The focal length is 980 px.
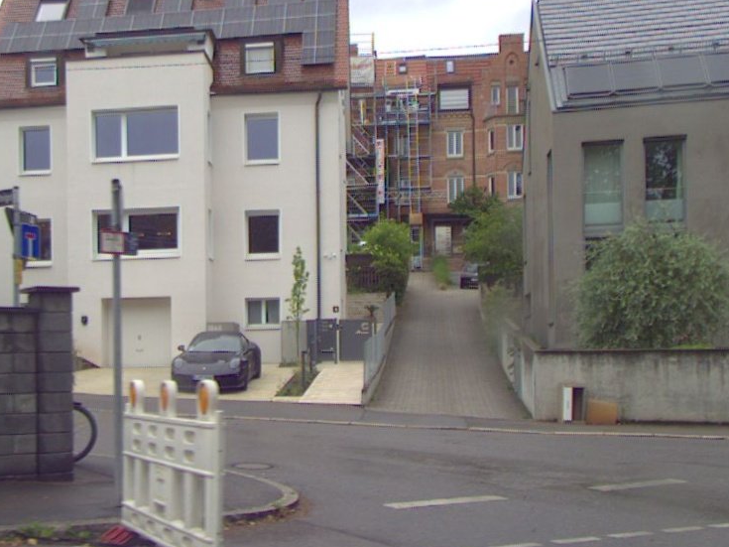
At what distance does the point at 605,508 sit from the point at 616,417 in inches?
415

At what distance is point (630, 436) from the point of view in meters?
16.6

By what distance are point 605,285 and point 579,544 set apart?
1791cm

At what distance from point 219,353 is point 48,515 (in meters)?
15.7

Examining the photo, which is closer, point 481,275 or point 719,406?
point 719,406

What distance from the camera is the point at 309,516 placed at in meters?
8.66

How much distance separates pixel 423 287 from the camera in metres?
51.3

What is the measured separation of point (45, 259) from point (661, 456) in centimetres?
2309

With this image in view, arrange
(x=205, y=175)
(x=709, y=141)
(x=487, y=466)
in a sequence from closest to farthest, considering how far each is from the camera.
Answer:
(x=487, y=466), (x=709, y=141), (x=205, y=175)

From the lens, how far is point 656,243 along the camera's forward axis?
2512 cm

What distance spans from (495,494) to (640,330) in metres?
15.7

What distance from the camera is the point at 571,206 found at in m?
29.7

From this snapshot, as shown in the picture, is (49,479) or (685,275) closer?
(49,479)

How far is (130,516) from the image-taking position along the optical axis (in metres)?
7.53

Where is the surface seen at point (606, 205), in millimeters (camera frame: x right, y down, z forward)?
(6775, -1794, 29841)

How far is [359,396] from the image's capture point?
22095 millimetres

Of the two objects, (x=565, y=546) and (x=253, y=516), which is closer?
(x=565, y=546)

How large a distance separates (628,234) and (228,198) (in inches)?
492

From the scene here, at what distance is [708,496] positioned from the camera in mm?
10764

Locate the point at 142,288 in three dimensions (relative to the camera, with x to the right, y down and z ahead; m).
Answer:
(-7.15, 0.44, 30.75)

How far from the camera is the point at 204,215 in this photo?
104 feet

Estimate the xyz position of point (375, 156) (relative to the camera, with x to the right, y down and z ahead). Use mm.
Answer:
(505, -7331, 65750)

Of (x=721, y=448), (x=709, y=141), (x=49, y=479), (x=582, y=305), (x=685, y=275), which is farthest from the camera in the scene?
(x=709, y=141)
